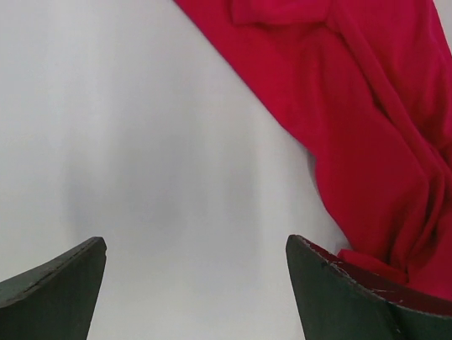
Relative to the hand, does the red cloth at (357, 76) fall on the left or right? right
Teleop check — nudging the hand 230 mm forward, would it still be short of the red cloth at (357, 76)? nope
